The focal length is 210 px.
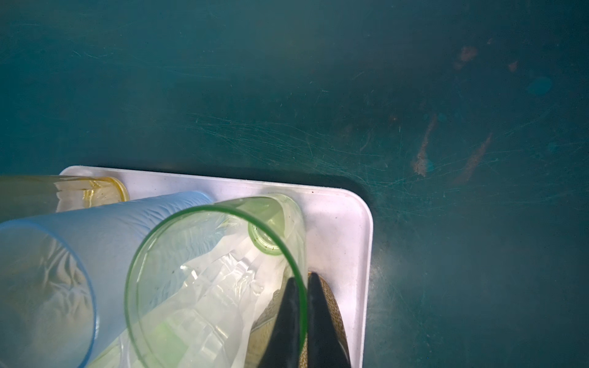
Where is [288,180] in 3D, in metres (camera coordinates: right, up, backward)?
(-0.009, -0.012, -0.229)

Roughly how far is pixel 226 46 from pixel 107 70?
0.158 m

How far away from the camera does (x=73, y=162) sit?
269 millimetres

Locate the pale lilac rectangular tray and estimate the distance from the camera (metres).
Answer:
(347, 219), 0.219 metres

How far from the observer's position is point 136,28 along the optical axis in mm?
247

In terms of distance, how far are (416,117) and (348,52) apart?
0.093 metres

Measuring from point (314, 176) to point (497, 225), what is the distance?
0.182 m

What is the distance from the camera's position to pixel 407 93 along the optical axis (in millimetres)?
207

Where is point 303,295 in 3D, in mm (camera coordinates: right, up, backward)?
(3, -48, -83)

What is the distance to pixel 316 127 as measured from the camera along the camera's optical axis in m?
0.222

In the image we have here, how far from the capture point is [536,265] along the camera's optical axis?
19.7cm

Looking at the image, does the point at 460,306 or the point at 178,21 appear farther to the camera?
the point at 178,21

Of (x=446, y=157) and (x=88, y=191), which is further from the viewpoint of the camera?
(x=88, y=191)

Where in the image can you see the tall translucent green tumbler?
(216, 242)

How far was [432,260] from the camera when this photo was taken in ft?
0.692

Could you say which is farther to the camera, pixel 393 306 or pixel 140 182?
pixel 140 182

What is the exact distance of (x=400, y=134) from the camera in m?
0.210

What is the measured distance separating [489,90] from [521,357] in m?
0.246

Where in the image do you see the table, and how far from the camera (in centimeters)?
(318, 111), 22.1 centimeters

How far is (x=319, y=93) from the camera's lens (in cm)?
22.0
